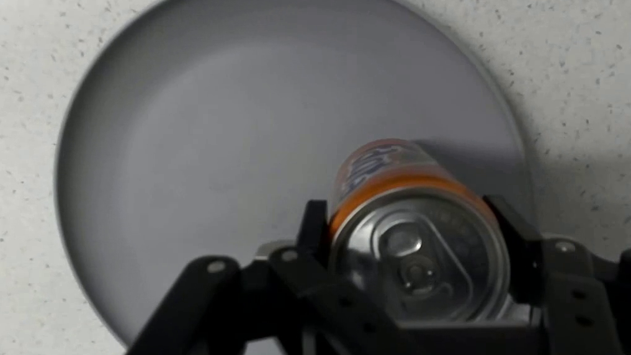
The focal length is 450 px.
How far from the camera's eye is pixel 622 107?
0.23m

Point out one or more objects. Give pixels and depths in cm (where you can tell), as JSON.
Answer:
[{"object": "soda can", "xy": [398, 173]}, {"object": "plate", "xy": [218, 110], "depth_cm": 25.2}]

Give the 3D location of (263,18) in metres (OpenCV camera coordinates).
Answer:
(-0.027, -0.082, 0.233)

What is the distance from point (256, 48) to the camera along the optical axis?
0.24 meters

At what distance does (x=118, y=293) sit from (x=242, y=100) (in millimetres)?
146

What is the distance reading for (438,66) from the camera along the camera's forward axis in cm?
22.9

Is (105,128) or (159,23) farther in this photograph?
(105,128)

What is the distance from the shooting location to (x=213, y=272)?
115 mm

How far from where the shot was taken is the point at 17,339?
1.040ft

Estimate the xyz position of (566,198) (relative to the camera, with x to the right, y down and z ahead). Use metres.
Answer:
(0.137, 0.012, 0.246)

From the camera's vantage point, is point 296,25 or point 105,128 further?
point 105,128

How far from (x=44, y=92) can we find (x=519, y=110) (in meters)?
0.27

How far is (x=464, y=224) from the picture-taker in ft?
0.44

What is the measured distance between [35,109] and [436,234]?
247mm

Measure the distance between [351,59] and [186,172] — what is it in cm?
11.4

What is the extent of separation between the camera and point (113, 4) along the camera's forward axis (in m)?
0.24

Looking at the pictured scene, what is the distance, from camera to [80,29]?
25.2cm

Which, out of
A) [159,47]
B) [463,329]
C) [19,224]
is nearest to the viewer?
[463,329]
